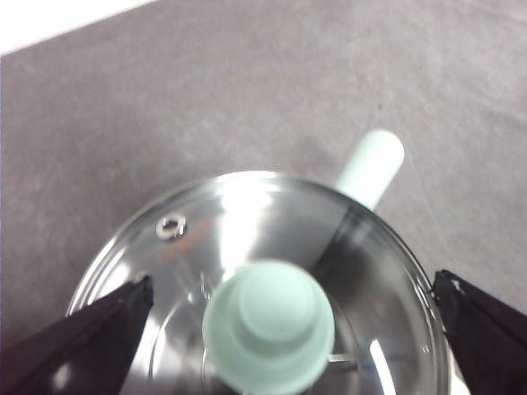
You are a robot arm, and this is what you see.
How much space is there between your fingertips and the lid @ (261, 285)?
2.3 centimetres
